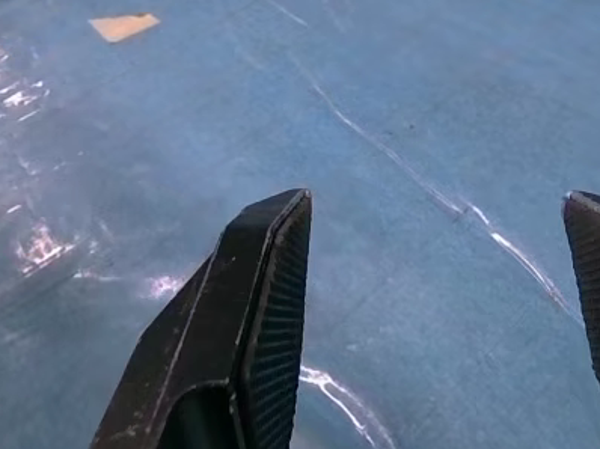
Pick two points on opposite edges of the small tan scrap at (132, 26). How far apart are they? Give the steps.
Real span ≈ 3.0 cm
Edges: (96, 31), (159, 23)
Span in pixels = √((159 − 96)² + (31 − 23)²) = 64 px
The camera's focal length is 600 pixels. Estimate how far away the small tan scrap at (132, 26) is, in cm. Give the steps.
Distance from the camera = focal length × real span ÷ span in pixels = 600 × 3.0 ÷ 64 = 28.1 cm
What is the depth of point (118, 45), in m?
0.265
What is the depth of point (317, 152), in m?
0.204
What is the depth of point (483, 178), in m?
0.190
